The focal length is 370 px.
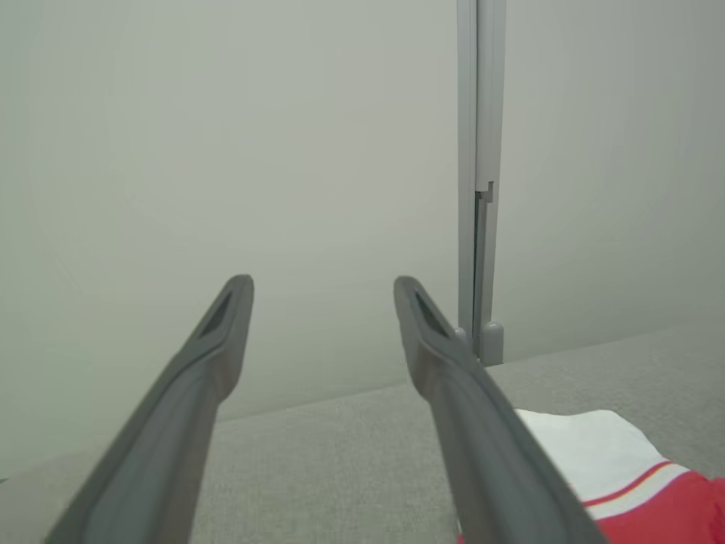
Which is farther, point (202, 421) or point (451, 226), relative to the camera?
point (451, 226)

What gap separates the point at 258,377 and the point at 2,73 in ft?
1.88

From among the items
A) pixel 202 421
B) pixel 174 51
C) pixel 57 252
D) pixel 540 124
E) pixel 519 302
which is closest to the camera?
pixel 202 421

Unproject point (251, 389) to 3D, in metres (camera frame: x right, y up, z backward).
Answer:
(-0.198, -0.212, -0.657)

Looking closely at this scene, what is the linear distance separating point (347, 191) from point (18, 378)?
2.085 ft

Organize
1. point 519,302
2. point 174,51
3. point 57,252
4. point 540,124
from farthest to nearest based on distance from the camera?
1. point 519,302
2. point 540,124
3. point 57,252
4. point 174,51

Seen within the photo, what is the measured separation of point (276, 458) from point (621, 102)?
0.70 m

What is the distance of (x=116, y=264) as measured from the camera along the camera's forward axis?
20.88 inches

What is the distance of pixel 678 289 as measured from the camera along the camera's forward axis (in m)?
0.76

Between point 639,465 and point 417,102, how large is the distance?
1.559ft

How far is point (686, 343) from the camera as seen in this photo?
414mm

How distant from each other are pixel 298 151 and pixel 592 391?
0.45 metres

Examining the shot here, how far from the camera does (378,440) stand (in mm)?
326

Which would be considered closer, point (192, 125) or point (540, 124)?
point (192, 125)

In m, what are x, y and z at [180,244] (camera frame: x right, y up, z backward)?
(-0.273, 0.041, -0.538)

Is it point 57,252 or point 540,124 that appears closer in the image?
point 57,252

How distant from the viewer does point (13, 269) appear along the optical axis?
0.50m

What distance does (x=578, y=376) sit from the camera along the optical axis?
38.2 centimetres

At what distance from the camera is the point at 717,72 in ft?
1.97

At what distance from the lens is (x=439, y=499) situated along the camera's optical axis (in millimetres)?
267

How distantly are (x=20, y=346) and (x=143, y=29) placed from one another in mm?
525

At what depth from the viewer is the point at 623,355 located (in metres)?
0.41

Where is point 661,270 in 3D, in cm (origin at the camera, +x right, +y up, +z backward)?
(57.3, 0.2, -73.2)
